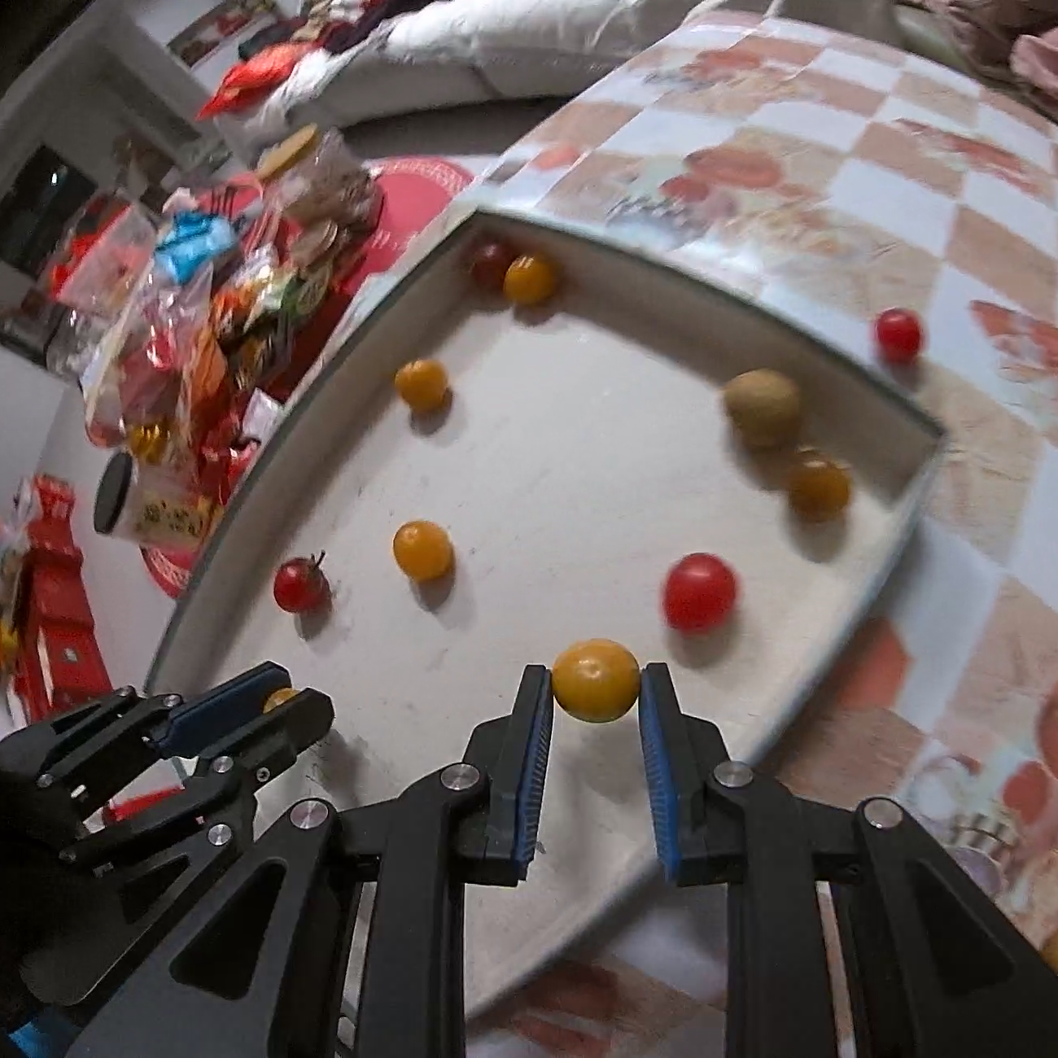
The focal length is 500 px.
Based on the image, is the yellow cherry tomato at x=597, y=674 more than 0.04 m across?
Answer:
No.
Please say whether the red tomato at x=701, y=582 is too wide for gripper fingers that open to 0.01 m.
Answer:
Yes.
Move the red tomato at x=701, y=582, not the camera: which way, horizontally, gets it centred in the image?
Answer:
Left.
